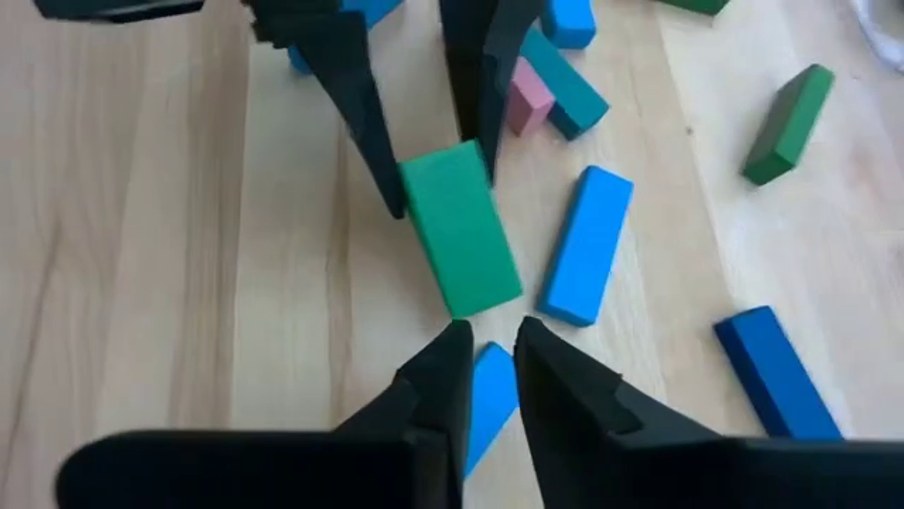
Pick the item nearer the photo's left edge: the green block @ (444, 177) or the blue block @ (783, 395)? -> the green block
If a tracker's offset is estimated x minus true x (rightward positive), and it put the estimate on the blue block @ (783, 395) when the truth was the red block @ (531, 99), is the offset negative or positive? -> positive
